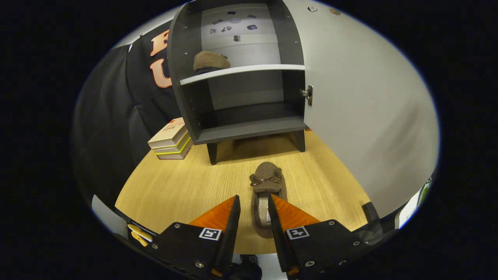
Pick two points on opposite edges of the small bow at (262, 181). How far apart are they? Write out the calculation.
Actual span ≈ 6.7 cm
Opposite edges: (251, 183), (281, 178)
Span in pixels = √((281 - 251)² + (183 - 178)²) = 30 px
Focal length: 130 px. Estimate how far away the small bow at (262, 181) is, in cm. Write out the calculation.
Distance from the camera = focal length × actual span / span in pixels = 130 × 6.7 / 30 = 29.0 cm
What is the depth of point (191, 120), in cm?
32.2
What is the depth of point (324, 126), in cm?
25.8
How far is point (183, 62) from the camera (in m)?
0.241
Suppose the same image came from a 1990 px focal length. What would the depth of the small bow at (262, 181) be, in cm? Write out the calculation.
Distance from the camera = focal length × actual span / span in pixels = 1990 × 6.7 / 30 = 444.4 cm
